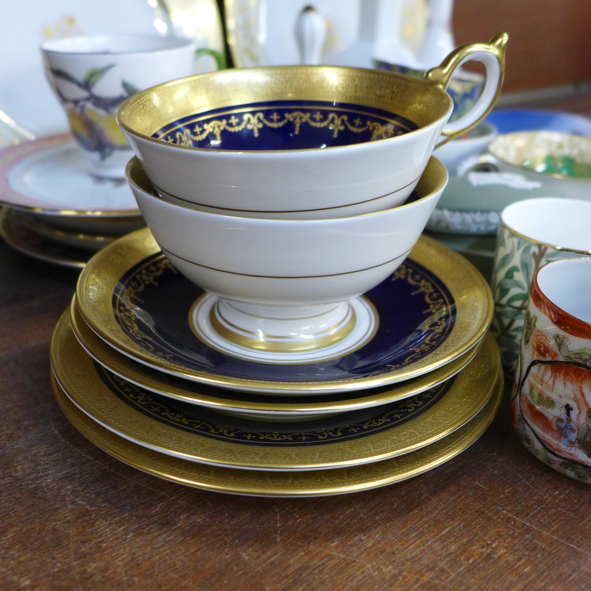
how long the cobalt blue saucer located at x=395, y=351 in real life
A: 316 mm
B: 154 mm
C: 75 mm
B
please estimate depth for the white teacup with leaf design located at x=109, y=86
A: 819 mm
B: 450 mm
B
